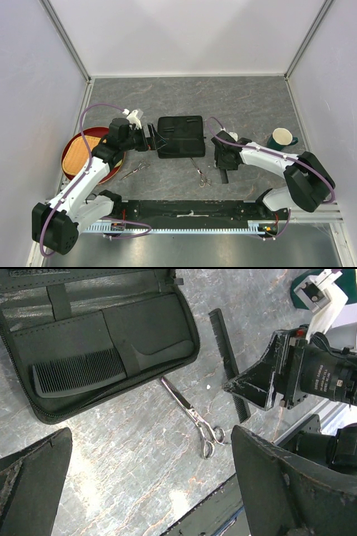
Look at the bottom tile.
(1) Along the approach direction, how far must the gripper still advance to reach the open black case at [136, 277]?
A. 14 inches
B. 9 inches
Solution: B
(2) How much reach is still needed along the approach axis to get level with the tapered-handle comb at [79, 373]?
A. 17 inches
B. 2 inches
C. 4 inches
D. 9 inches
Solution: C
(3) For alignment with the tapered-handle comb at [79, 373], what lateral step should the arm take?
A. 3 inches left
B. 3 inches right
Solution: A
